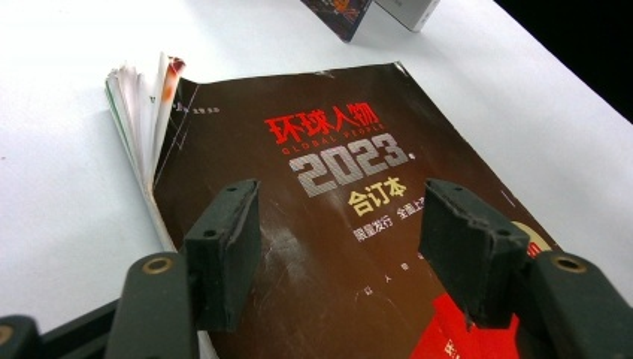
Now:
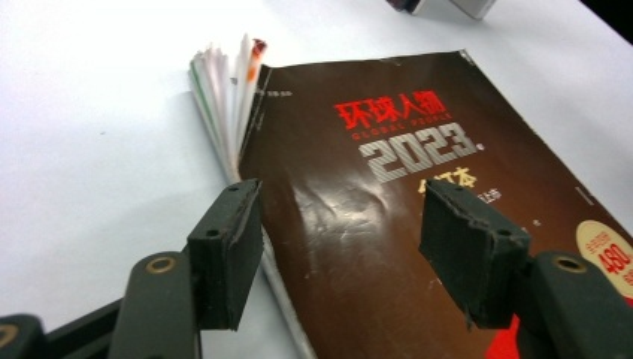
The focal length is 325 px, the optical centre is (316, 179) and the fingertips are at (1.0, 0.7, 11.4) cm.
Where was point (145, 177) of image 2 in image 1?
[52, 203]
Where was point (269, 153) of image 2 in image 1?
[191, 172]
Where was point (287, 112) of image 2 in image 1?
[213, 129]
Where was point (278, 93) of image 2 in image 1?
[204, 110]
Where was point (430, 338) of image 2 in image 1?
[354, 351]
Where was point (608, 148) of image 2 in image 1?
[530, 152]
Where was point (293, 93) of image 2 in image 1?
[220, 109]
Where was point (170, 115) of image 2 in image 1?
[85, 136]
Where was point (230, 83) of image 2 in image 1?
[148, 101]
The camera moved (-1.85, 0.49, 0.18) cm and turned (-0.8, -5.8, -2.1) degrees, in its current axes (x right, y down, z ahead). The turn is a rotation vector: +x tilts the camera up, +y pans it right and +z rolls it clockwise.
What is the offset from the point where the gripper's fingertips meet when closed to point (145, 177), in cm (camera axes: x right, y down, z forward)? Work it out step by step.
Same point in image 1: (52, 203)
Lens distortion: small
With the camera's turn undone = (52, 203) rotated by (0.8, 5.8, 2.1) degrees = (102, 188)
Disparity in x = 102 - 145 = -43 px
Pixels from centre = 102 - 316 = -214 px
Depth = (focal length * move right - pixels from centre * move ahead) / disparity = (325 * (-1.85) - (-214) * 0.18) / (-43) = (-601.25 - (-38.52)) / (-43) = -562.73 / (-43) = 13.1 cm
Right of the camera = (x - centre x) * depth / focal length = (145 - 316) * 13.1 / 325 = -6.9 cm
Down from the camera = (y - centre y) * depth / focal length = (177 - 179) * 13.1 / 325 = -0.1 cm
Offset = (right, down, depth) - fingertips = (-6.9, -0.1, 13.1) - (1.0, 0.7, 11.4) = (-7.9, -0.8, 1.7) cm
Is that point where the fingertips would close? no
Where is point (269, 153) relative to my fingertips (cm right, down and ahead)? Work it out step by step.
Same point in image 1: (191, 172)
Lens distortion: small
With the camera's turn undone = (191, 172) rotated by (0.8, 5.8, 2.1) degrees = (228, 164)
Disparity in x = 228 - 269 = -41 px
Pixels from centre = 228 - 316 = -88 px
Depth = (focal length * move right - pixels from centre * move ahead) / disparity = (325 * (-1.85) - (-88) * 0.18) / (-41) = (-601.25 - (-15.84)) / (-41) = -585.41 / (-41) = 14.3 cm
Right of the camera = (x - centre x) * depth / focal length = (269 - 316) * 14.3 / 325 = -2.1 cm
Down from the camera = (y - centre y) * depth / focal length = (153 - 179) * 14.3 / 325 = -1.1 cm
Offset = (right, down, depth) - fingertips = (-2.1, -1.1, 14.3) - (1.0, 0.7, 11.4) = (-3.1, -1.8, 2.9) cm
Is that point where the fingertips would close? no
